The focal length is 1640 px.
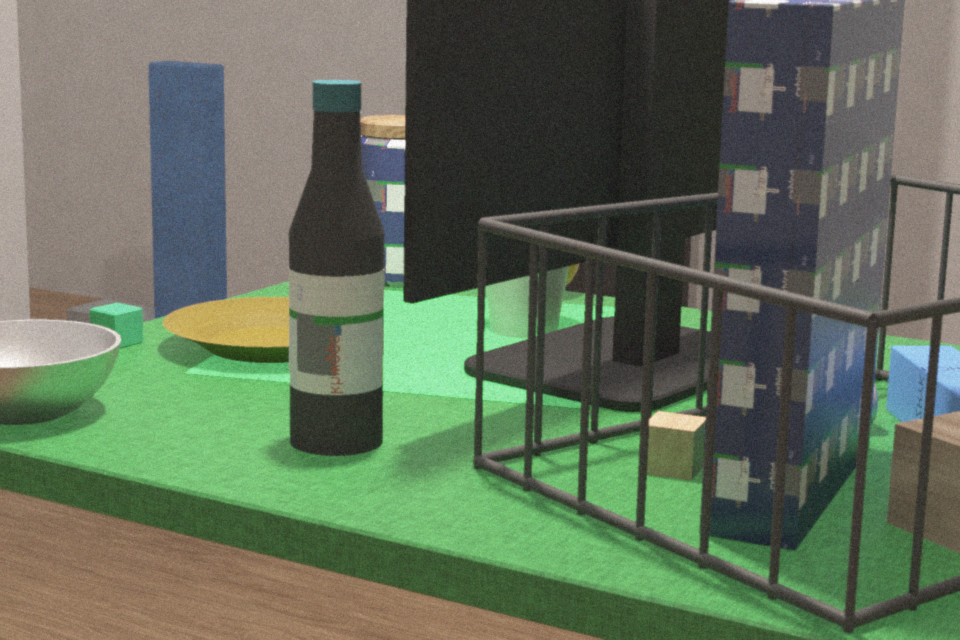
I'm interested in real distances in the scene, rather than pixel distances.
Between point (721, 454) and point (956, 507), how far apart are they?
130 mm

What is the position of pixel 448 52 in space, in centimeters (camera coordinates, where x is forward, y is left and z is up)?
(102.7, 2.0, 16.8)

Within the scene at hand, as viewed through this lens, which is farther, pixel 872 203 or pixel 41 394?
pixel 41 394

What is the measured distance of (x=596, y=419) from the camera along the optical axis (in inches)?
41.80

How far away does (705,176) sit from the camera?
4.266 ft

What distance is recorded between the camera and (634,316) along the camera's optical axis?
3.980ft

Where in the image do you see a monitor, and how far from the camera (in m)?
[560, 144], 1.138 m

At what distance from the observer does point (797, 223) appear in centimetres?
84.8

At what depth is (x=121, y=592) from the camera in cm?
269.6

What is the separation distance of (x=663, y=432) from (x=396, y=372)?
0.946 ft

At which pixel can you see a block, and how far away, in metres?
(120, 321), 1.274 metres

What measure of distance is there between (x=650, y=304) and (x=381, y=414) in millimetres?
248

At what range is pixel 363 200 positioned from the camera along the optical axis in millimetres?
1008

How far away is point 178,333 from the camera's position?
4.065ft

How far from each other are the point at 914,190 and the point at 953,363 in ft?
8.615

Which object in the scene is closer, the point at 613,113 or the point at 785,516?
the point at 785,516

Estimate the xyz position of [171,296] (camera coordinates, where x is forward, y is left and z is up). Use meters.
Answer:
(3.122, 0.588, 0.045)

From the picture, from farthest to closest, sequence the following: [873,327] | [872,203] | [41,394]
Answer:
[41,394] → [872,203] → [873,327]

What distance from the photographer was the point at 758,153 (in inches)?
33.43
